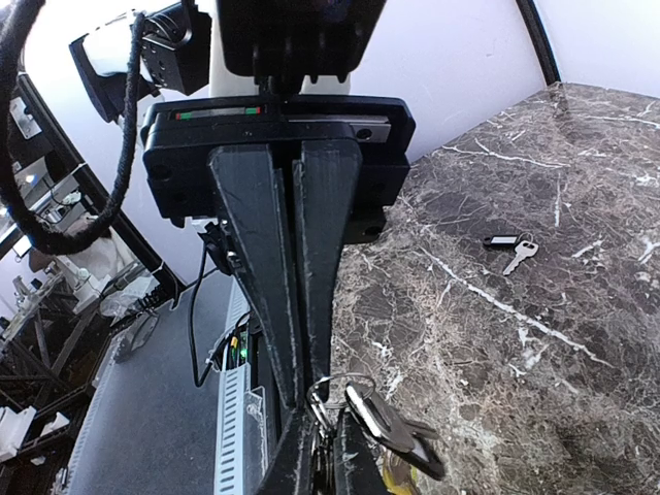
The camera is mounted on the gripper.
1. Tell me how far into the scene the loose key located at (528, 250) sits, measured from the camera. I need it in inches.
Around 13.1 in.
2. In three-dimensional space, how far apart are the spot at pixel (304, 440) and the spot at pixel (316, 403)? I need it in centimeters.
Around 1.6 cm.
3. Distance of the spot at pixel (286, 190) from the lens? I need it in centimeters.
Around 10.6 cm.
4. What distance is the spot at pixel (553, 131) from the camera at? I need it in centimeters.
Around 47.8 cm.
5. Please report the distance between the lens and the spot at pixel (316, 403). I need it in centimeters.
Around 9.1 cm.
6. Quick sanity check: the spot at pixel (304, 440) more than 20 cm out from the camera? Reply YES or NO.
NO.
